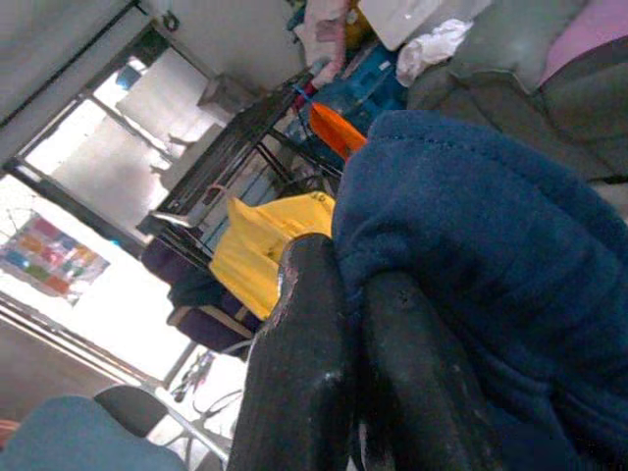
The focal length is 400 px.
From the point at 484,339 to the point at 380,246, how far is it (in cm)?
3.4

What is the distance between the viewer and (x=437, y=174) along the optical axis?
2.99 inches

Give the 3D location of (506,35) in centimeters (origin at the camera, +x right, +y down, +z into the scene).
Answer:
(45.7, -47.7, 94.0)

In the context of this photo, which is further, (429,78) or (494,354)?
(429,78)

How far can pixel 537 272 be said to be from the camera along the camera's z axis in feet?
0.254

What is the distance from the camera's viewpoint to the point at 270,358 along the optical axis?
0.197ft

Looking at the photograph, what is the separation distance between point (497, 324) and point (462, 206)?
0.096 feet

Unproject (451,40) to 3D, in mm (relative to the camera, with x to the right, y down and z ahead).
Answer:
(360, -515, 1041)

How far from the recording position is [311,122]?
1007mm

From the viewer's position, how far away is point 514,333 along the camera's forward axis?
0.086 metres

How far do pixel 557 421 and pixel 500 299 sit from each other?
3.7 centimetres

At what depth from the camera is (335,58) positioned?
56.05 inches

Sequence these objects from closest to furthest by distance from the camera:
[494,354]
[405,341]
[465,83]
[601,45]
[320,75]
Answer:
[405,341] → [494,354] → [601,45] → [465,83] → [320,75]

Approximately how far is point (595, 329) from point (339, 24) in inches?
59.45

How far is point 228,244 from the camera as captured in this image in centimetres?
93.2

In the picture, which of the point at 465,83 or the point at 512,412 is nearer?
the point at 512,412

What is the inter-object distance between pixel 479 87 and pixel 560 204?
109.1 centimetres

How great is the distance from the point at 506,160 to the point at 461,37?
1.140 m

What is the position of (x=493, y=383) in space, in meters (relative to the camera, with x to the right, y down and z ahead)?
(0.041, 0.034, 0.091)

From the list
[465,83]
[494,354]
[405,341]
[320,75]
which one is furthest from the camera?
[320,75]

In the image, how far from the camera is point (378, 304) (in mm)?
69

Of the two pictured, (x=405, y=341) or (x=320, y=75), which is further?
(x=320, y=75)

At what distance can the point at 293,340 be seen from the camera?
6.1cm
